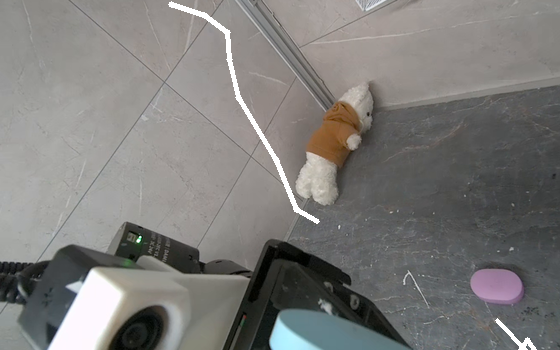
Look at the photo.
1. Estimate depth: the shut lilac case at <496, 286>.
About 340 mm.
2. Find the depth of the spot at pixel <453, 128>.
It's about 556 mm away.
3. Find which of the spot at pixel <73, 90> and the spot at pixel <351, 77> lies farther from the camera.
The spot at pixel <351, 77>, I'd say.
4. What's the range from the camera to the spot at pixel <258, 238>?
I'd say 796 mm.
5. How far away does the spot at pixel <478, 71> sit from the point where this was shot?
544 mm, roughly.
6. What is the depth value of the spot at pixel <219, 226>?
Its depth is about 736 mm.
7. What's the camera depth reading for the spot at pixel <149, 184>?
It's 649 mm away.
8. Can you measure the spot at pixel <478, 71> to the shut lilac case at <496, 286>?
Roughly 403 mm in a straight line.
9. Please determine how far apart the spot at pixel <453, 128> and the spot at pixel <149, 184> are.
Straight line: 651 mm.
